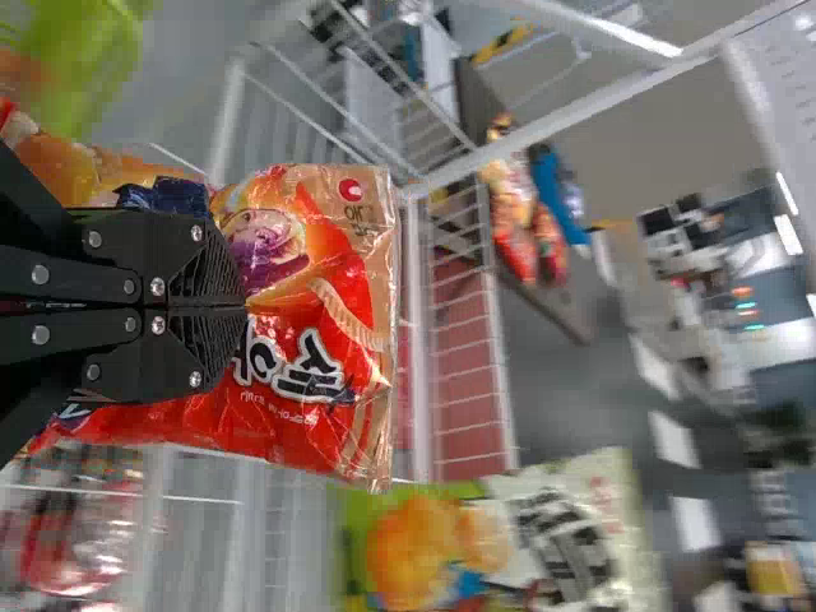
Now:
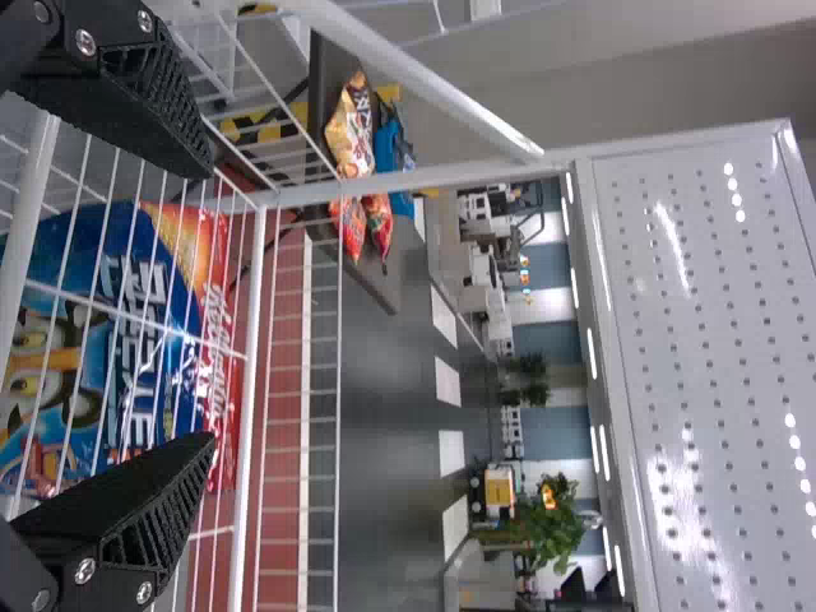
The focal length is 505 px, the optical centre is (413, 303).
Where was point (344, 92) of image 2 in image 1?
[490, 131]
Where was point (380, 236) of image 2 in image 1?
[553, 261]
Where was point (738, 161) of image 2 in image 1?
out of view
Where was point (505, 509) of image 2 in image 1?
[789, 600]
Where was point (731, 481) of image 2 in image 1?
out of view
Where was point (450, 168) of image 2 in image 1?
[578, 103]
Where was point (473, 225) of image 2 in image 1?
[670, 264]
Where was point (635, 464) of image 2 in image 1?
out of view
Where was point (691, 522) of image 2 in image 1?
out of view
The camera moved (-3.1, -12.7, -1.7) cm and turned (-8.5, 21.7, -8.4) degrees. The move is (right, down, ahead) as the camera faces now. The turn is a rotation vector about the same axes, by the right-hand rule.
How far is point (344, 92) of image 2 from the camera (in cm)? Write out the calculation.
Same point in image 1: (490, 131)
Lens distortion: small
Corrected for the turn = (490, 131) rotated by (8.5, -21.7, 8.4) degrees = (328, 40)
Disparity in y = 40 - 92 = -52 px
Pixels from centre = 40 - 303 = -263 px
Depth = (focal length · move down - pixels from centre · move ahead) / disparity = (505 · (-12.7) - (-263) · (-1.7)) / (-52) = (-6413.5 - 447.1) / (-52) = -6860.6 / (-52) = 131.9 cm
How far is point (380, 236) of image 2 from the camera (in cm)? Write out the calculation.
Same point in image 1: (553, 261)
Lens distortion: small
Corrected for the turn = (553, 261) rotated by (8.5, -21.7, 8.4) degrees = (369, 193)
Disparity in y = 193 - 236 = -43 px
Pixels from centre = 193 - 303 = -110 px
Depth = (focal length · move down - pixels from centre · move ahead) / disparity = (505 · (-12.7) - (-110) · (-1.7)) / (-43) = (-6413.5 - 187) / (-43) = -6600.5 / (-43) = 153.5 cm
